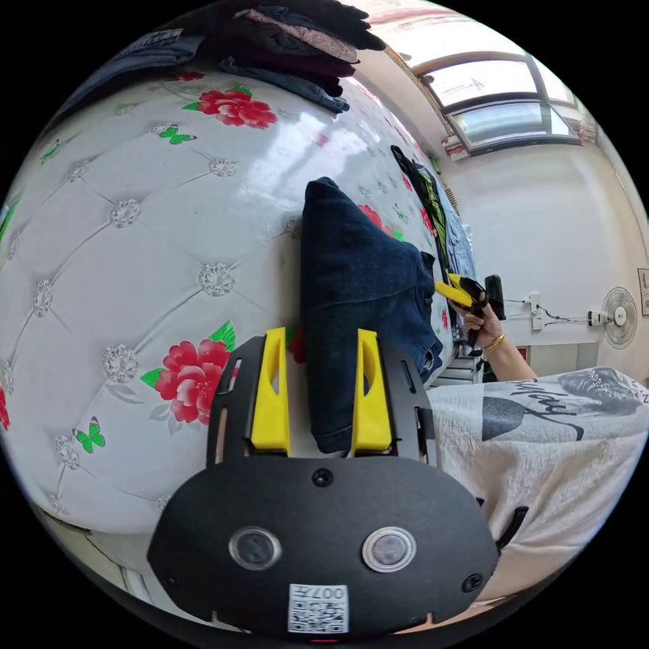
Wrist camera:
lens-to-pixel (389, 433) distance: 2.5 inches
pixel (323, 290) z distance from camera: 7.8 inches
nearer of pixel (361, 445) and pixel (295, 414): pixel (361, 445)
pixel (383, 398) z distance from camera: 3.1 inches
pixel (314, 383) vs pixel (393, 411) nearer: pixel (393, 411)
